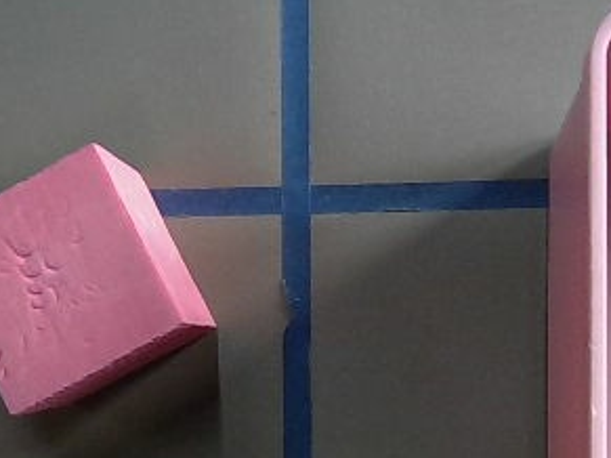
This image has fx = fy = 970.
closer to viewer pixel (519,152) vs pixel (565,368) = pixel (565,368)
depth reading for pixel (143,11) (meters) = 0.357
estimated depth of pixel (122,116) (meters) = 0.354
